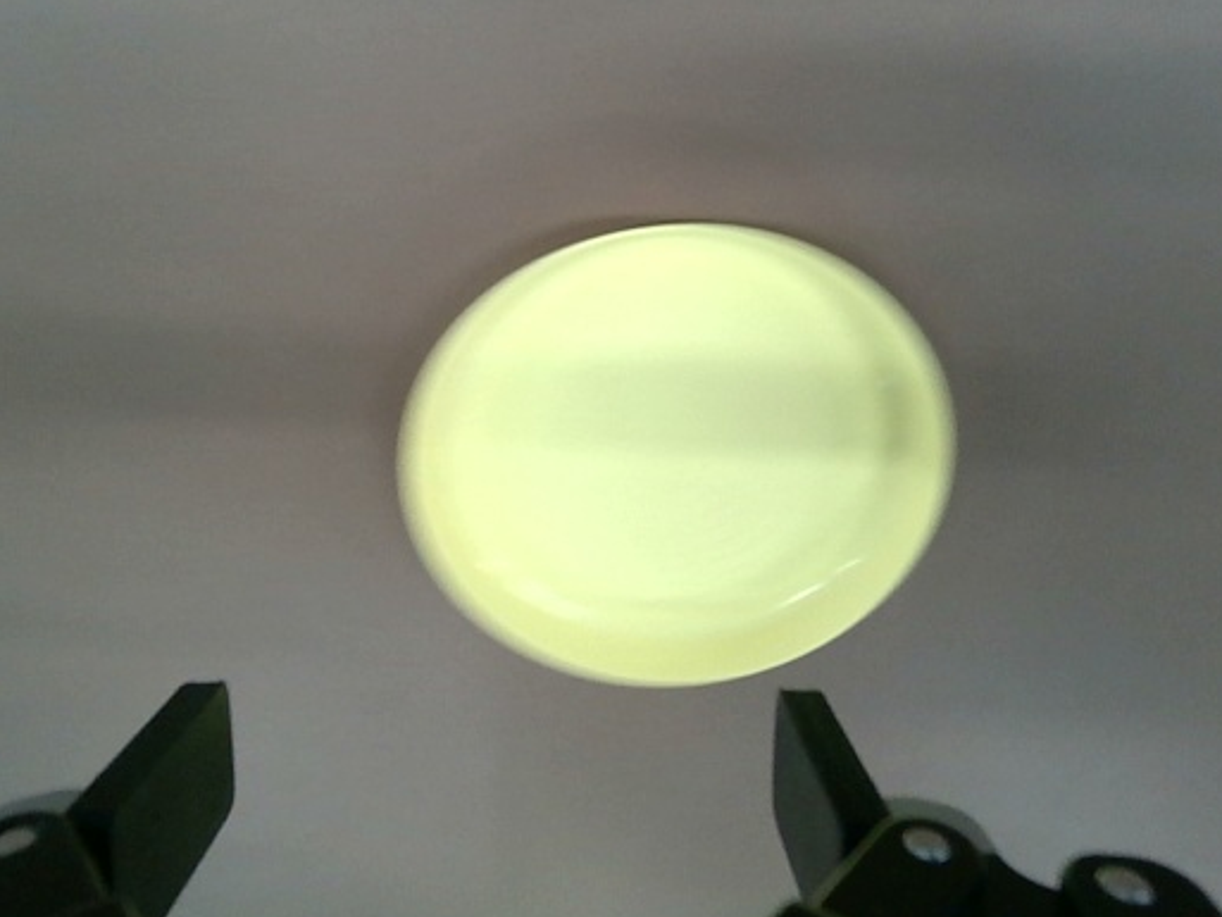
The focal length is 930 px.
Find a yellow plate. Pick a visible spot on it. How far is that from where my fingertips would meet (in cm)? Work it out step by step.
Where the fingertips would meet: pixel (514, 711), depth ≈ 16.4 cm
Yellow plate: pixel (677, 441), depth ≈ 32.2 cm
Forward = object depth − fingertip depth = 32.2 − 16.4 = 15.8 cm
Right of the fingertips ≈ 4.6 cm
Down from the fingertips ≈ -3.7 cm
Total distance = √(forward² + right² + down²) = √(15.8² + 4.6² + (-3.7)²) = 16.9 cm
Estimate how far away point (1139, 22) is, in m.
0.27
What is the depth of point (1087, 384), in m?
0.31
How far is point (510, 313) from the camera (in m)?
0.30
